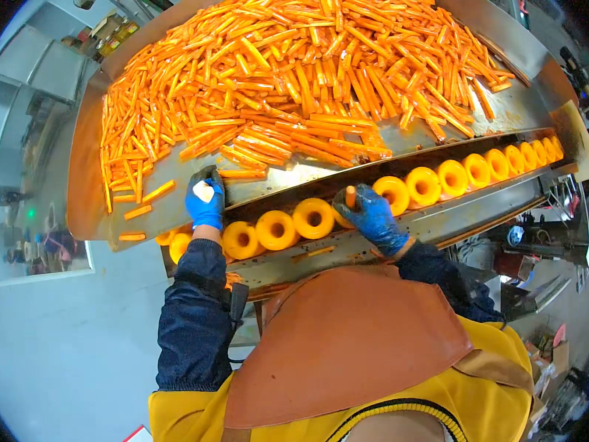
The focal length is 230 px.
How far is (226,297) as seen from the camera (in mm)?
338

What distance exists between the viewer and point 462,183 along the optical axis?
1.380ft

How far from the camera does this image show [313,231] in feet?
1.572

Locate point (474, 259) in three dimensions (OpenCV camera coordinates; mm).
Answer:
(1088, 223, 1034)

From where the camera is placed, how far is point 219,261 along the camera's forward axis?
0.370 m

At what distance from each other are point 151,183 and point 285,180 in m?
0.393

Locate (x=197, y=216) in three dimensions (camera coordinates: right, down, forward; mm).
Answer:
(-190, -9, 419)

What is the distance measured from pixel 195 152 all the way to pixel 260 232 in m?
0.252

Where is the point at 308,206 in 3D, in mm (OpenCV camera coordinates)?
(29, -31, 472)

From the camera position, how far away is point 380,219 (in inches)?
15.33

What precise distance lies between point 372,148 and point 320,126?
11.0 cm

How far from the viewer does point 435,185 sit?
43.2 cm

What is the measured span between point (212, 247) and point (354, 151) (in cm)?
31.7

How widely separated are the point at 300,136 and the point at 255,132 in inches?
3.91

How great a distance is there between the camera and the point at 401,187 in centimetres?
43.8

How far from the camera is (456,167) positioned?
16.42 inches

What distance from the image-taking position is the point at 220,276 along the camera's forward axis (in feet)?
1.158

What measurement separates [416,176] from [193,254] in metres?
0.467
